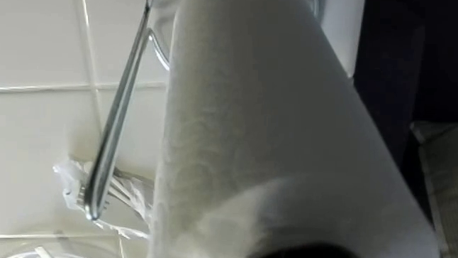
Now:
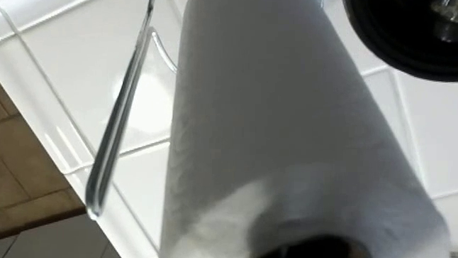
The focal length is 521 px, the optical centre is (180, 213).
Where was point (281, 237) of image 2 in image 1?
moved
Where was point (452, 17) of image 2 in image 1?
out of view
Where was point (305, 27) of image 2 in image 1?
moved
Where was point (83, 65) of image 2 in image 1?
out of view
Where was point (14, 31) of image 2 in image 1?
out of view
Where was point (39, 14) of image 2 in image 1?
out of view
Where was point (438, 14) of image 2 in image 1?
out of view
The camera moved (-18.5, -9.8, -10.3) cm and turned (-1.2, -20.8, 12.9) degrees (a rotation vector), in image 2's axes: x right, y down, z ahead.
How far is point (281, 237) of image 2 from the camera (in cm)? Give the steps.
In image 1: it moved, so can't triangulate
Estimated depth ~ 14.8 cm
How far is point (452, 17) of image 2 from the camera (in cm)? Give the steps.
In image 1: out of view, so can't triangulate
Estimated depth ~ 37.7 cm
